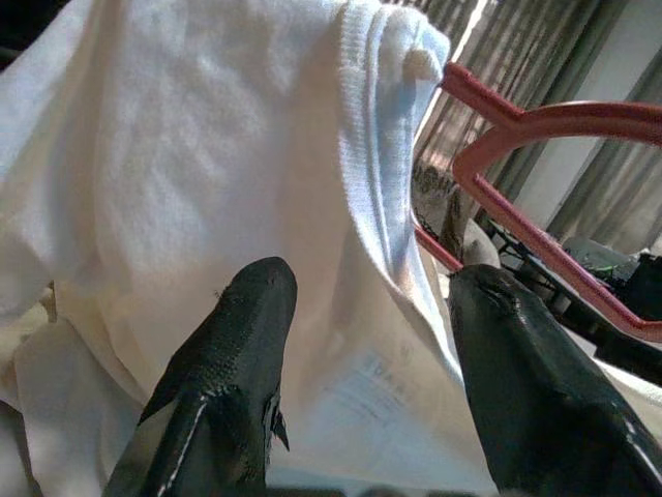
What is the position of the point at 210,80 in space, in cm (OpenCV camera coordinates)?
(-4.7, -6.4, 15.7)

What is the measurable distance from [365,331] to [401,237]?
0.039m

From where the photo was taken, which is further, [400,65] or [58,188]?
[58,188]

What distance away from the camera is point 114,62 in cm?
17.6

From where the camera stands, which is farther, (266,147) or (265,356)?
(266,147)

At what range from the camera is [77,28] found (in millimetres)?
188

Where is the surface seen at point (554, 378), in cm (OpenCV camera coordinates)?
(3.3, 1.9, 6.2)

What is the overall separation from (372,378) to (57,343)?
219 millimetres

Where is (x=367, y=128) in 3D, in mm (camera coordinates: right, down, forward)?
(9, -34, 118)

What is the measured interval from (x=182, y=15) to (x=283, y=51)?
0.055 metres

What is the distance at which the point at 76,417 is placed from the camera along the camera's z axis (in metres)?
0.243

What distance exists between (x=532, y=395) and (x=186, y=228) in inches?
5.65

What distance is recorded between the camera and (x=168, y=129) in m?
0.168

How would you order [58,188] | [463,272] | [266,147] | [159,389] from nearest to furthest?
[159,389] → [463,272] → [266,147] → [58,188]

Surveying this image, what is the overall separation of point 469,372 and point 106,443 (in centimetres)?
23.5

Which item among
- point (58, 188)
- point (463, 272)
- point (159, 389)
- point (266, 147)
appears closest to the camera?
point (159, 389)

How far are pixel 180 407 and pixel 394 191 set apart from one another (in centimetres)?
8.5

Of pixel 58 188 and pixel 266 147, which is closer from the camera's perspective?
pixel 266 147

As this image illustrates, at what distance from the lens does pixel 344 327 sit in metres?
0.153

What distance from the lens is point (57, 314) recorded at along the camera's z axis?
0.941ft

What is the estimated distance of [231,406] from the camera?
0.062 m

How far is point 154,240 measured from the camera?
0.175 m

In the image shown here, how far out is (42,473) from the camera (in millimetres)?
221
